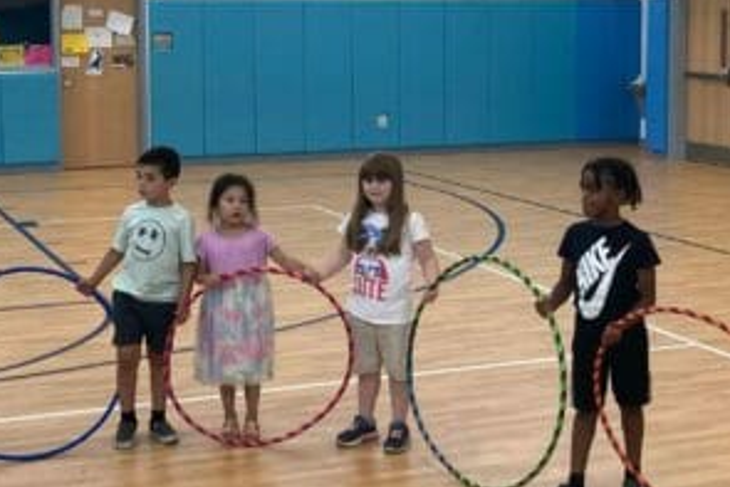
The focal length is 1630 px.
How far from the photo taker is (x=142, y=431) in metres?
8.80

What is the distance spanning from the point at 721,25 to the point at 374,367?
1596cm

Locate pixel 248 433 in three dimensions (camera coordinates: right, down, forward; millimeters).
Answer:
(-603, 993, 8535)

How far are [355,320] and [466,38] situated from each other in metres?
17.2

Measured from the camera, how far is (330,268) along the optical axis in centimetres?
825

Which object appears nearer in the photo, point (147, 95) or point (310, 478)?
point (310, 478)

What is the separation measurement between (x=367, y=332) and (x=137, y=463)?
4.32 ft

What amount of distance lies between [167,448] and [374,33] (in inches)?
656

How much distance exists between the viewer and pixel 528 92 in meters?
25.7

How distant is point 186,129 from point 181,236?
1555 cm

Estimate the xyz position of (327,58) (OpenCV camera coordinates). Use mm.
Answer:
(-546, -2760, 24316)

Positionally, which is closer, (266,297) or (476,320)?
(266,297)

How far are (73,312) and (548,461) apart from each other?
18.4 feet

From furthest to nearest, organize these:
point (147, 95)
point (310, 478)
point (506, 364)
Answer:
point (147, 95)
point (506, 364)
point (310, 478)

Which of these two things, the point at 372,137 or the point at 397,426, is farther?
the point at 372,137

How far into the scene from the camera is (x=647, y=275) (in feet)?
22.9

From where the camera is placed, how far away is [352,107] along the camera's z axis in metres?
24.6

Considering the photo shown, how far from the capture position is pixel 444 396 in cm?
954

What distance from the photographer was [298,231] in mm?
16743

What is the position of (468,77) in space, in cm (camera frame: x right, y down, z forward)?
(162, -258, 2525)

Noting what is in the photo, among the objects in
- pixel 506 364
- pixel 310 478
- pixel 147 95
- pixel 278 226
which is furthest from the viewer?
pixel 147 95

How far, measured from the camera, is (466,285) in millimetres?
13364

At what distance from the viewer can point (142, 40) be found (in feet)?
77.2
